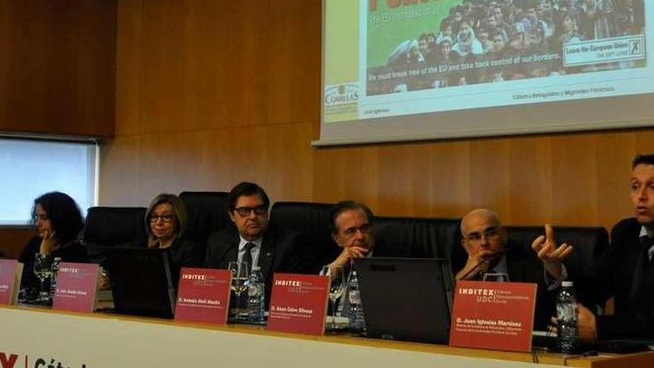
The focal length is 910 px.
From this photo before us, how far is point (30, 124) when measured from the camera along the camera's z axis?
244 inches

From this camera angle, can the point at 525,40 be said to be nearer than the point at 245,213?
No

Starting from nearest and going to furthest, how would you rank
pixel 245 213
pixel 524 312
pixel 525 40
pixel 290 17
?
pixel 524 312, pixel 245 213, pixel 525 40, pixel 290 17

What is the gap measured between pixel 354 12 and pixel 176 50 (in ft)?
5.33

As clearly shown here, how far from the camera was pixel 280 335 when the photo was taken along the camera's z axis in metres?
2.11

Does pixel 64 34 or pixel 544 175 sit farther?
pixel 64 34

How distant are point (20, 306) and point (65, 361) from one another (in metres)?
0.39

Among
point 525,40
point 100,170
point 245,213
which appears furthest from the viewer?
point 100,170

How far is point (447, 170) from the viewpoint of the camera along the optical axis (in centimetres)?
471

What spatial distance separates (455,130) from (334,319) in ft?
7.58

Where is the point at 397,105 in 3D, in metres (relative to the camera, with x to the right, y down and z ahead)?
(0.38, -0.42, 4.84)

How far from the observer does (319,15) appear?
17.6 feet

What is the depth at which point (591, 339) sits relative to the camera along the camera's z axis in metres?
1.95

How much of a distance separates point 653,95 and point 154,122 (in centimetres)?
354

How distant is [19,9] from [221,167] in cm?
177

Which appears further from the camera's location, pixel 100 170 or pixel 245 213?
pixel 100 170

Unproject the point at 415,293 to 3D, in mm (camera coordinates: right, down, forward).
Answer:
(192, 239, 1973)

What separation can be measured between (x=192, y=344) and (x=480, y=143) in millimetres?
2607

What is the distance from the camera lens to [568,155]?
4228 mm

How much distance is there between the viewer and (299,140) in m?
5.44

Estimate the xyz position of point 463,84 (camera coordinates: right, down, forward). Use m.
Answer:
(0.69, -0.50, 4.54)

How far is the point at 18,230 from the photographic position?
20.5 ft

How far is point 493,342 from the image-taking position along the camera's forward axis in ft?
5.85
